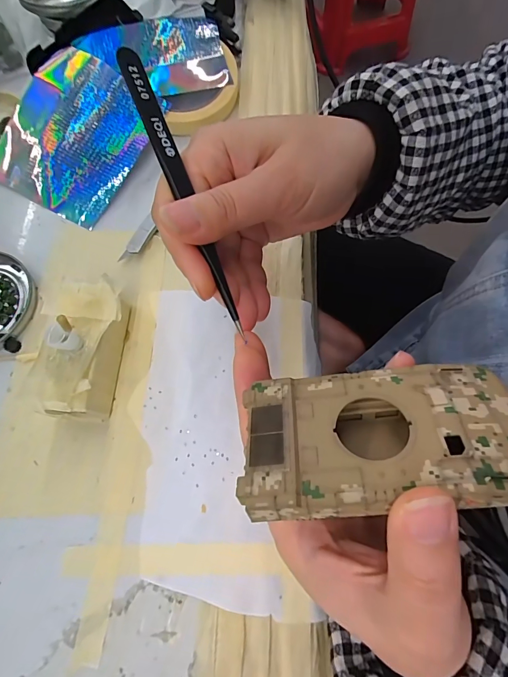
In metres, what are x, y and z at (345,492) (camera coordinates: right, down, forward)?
(0.029, 0.047, 0.111)

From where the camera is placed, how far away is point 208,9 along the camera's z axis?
31.3 centimetres

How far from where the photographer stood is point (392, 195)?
204 millimetres

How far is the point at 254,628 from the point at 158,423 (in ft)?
0.395

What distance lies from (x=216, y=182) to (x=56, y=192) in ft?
0.647

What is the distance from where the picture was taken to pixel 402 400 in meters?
0.128

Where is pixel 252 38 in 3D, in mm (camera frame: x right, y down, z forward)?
(-1, -286, 331)

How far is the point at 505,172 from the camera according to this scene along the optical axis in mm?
258

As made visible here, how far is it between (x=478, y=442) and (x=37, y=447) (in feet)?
0.788

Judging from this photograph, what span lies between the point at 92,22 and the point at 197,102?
125 mm

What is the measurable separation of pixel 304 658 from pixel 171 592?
76 millimetres

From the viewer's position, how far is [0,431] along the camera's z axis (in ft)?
0.779

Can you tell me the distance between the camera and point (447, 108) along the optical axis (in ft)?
0.613

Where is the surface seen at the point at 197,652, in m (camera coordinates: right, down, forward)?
(-0.029, 0.163, 0.195)

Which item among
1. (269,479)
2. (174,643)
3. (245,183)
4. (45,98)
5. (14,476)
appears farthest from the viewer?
(45,98)

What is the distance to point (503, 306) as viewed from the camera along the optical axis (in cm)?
19.7

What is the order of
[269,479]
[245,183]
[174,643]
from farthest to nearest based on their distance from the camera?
1. [174,643]
2. [245,183]
3. [269,479]

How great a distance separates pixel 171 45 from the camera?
0.304 meters

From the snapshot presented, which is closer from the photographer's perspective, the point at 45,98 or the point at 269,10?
the point at 45,98

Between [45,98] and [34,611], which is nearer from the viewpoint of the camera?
[34,611]

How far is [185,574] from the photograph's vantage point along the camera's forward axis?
0.205m

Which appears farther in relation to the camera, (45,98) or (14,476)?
(45,98)
